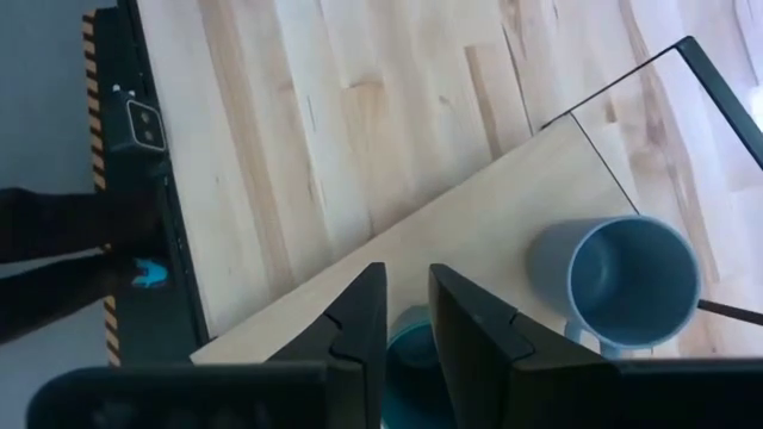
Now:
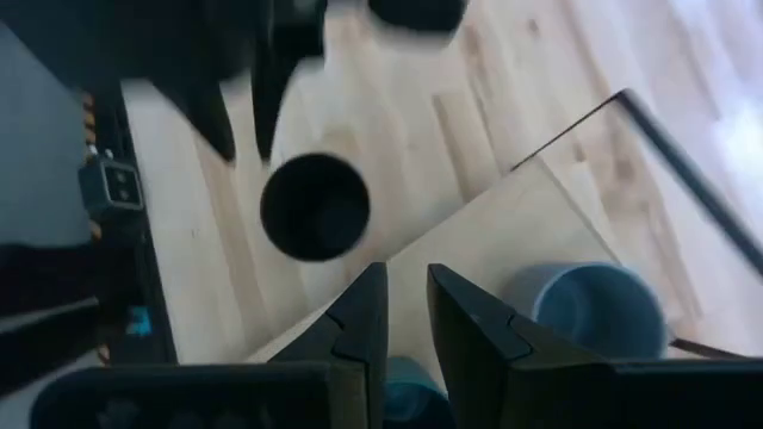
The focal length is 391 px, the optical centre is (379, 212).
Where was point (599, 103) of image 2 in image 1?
[639, 61]
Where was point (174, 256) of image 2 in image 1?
[198, 201]
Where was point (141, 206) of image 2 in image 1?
[165, 150]
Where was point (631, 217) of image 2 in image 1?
[657, 180]
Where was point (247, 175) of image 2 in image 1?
[272, 118]
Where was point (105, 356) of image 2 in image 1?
[111, 307]
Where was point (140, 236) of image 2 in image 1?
[162, 179]
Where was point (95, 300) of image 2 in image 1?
[100, 251]
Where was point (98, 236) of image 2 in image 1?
[100, 187]
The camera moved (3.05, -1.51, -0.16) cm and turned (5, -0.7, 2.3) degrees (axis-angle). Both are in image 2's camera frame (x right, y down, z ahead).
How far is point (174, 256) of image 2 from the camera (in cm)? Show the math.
In image 1: (198, 201)
Lens distortion: small
With the camera's turn undone = (198, 201) rotated by (-5, 0.7, -2.3) degrees = (204, 242)
Disparity in x = 204 − 174 = 30 px
Pixels from centre = 204 − 379 = -175 px
Depth = (focal length × move right − pixels from centre × move ahead) ÷ disparity = (391 × 3.05 − (-175) × (-0.16)) ÷ 30 = (1192.55 − 28) ÷ 30 = 1164.55 ÷ 30 = 38.8 cm
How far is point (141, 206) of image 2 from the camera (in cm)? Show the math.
In image 1: (165, 150)
Lens distortion: small
With the camera's turn undone = (165, 150) rotated by (-5, 0.7, -2.3) degrees = (171, 193)
Disparity in x = 171 − 141 = 30 px
Pixels from centre = 171 − 379 = -208 px
Depth = (focal length × move right − pixels from centre × move ahead) ÷ disparity = (391 × 3.05 − (-208) × (-0.16)) ÷ 30 = (1192.55 − 33.28) ÷ 30 = 1159.27 ÷ 30 = 38.6 cm
